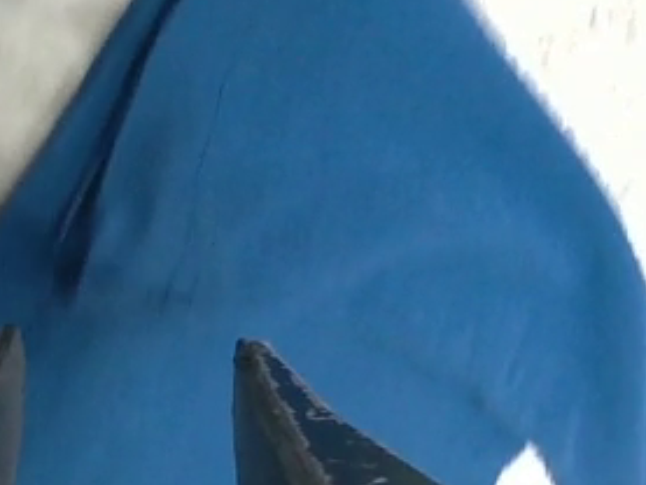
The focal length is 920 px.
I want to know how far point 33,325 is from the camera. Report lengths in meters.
0.163 meters.
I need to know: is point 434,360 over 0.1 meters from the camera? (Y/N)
Y
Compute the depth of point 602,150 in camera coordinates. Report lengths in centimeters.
About 31.3 centimeters.
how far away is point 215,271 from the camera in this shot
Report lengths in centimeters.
Its depth is about 19.2 centimeters.
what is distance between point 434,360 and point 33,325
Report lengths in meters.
Best guess: 0.144 meters.
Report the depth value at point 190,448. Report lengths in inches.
8.4 inches.
